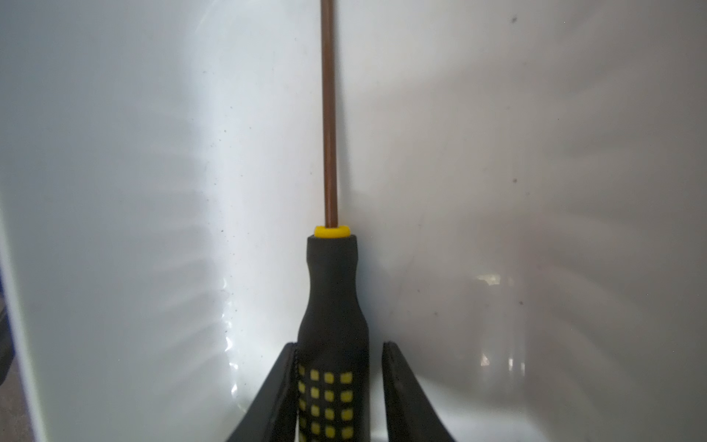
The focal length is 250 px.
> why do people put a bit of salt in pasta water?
To season the pasta
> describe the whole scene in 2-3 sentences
The camera looks down into a glossy white container with ridged sides and a few dark specks. A screwdriver with a black and yellow handle and a brownish shaft lies inside, the shaft running out of the top of the frame. Two dark gripper fingers come in from the bottom, one on each side of the handle.
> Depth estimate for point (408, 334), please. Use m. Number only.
0.101
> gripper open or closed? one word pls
Open
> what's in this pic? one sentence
A black and yellow screwdriver lies in a white plastic container, with its handle between two dark gripper fingers.
